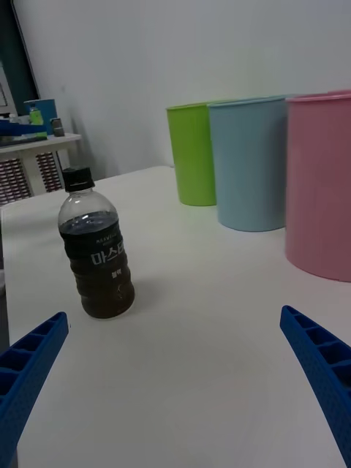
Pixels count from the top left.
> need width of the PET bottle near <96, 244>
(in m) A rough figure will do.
0.07
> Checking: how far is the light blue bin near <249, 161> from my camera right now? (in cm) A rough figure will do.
47
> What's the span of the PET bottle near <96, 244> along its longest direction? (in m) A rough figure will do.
0.18
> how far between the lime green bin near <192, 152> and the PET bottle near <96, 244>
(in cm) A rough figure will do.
39
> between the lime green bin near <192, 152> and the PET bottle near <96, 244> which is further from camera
lime green bin
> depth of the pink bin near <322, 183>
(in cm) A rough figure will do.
33
